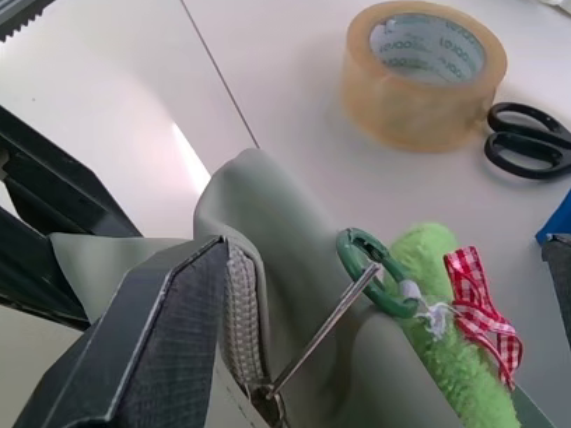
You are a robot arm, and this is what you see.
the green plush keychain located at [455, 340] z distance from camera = 12.5 cm.
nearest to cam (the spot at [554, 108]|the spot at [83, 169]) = The spot at [83, 169].
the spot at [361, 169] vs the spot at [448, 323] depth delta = 20.2 cm.
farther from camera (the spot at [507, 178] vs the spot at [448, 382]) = The spot at [507, 178].
